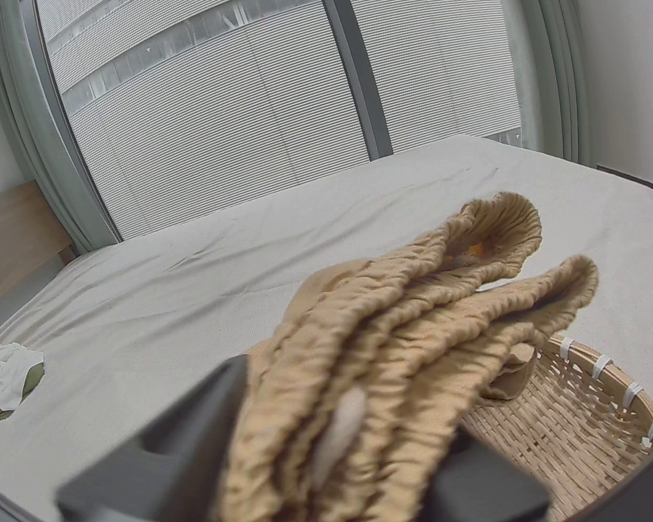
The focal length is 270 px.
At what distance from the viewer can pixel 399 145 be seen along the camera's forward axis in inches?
41.98

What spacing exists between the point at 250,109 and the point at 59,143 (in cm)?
92.4

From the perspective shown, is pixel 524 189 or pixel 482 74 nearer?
pixel 524 189

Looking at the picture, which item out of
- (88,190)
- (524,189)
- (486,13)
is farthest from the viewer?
(88,190)

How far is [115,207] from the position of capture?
1.138m

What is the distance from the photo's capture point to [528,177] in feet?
1.764

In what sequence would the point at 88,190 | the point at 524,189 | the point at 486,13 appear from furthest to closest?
1. the point at 88,190
2. the point at 486,13
3. the point at 524,189

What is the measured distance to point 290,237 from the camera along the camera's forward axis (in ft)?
2.060

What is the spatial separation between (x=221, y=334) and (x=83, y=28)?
1552 mm

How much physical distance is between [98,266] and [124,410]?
877 millimetres

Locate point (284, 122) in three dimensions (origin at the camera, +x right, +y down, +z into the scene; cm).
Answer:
(-17.5, -59.0, 106.6)

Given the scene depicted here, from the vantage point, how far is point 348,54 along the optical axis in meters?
0.881

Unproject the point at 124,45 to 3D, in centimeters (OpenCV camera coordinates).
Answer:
(-89.5, -93.4, 78.7)

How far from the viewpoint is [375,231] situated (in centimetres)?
54.1

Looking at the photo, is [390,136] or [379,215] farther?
[390,136]

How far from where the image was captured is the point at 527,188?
496 mm

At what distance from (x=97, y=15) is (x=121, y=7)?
0.142 meters

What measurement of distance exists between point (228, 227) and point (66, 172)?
3.052ft

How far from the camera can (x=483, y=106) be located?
3.255 ft

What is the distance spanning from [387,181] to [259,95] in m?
0.688

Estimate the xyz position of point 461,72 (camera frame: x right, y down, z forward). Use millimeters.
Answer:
(584, -756, 921)

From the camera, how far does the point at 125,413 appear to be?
0.296 metres
